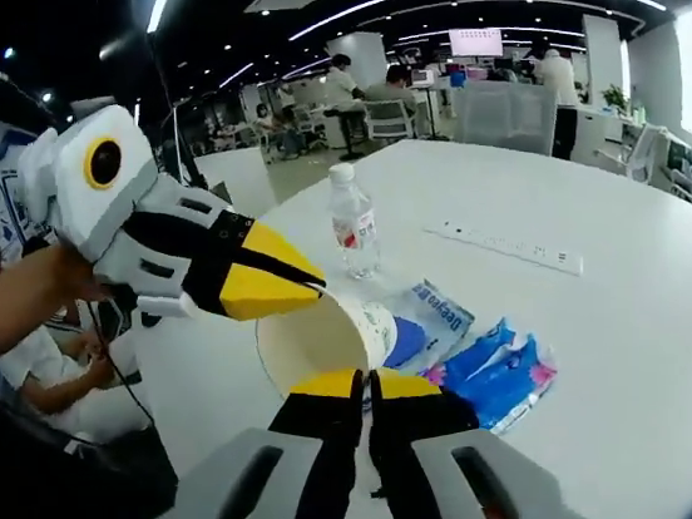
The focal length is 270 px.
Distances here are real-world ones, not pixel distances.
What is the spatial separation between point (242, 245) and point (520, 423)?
0.987 feet

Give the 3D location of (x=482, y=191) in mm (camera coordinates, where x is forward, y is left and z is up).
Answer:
(585, -337, 169)

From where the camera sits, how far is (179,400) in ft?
0.96

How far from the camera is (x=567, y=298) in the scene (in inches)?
11.32

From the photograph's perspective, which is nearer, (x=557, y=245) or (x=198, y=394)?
(x=198, y=394)

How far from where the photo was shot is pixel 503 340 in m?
0.26

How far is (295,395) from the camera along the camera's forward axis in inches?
3.45

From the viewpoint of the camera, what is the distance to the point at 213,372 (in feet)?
1.09

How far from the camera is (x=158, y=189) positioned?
13.6 centimetres

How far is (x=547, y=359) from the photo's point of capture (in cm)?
23.6

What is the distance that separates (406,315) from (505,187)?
484 millimetres

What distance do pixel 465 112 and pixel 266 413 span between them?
123.6cm

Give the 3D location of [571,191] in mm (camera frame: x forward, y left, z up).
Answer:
(509, -606, 181)

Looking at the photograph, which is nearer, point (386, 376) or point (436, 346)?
point (386, 376)

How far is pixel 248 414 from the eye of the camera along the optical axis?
0.27 m

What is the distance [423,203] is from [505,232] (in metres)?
0.21

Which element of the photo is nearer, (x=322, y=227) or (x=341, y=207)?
(x=341, y=207)

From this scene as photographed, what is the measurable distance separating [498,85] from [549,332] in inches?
40.59

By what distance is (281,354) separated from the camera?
0.489 ft

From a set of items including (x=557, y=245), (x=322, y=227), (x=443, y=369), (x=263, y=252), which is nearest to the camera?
(x=263, y=252)

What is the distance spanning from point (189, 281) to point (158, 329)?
17.69 inches

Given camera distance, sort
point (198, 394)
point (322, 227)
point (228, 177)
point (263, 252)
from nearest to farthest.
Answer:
1. point (263, 252)
2. point (198, 394)
3. point (322, 227)
4. point (228, 177)

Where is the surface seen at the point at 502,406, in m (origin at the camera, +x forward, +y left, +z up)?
(0.206, -0.156, -0.152)
